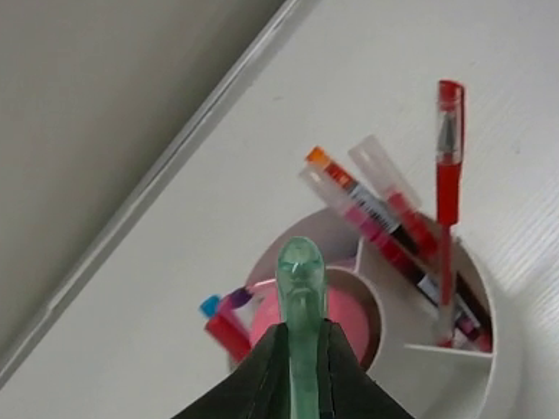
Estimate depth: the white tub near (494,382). That's 238 millimeters.
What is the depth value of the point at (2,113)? That's 458 millimeters.
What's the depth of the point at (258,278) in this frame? It's roughly 311 millimeters from the lens.
